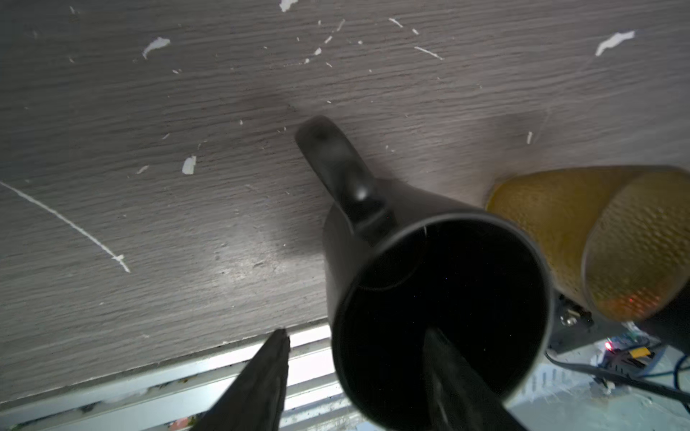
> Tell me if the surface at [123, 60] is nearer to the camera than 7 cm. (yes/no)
no
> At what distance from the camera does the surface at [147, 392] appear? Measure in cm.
approx. 16.5 cm
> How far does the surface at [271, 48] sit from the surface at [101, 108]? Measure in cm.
approx. 9.5 cm
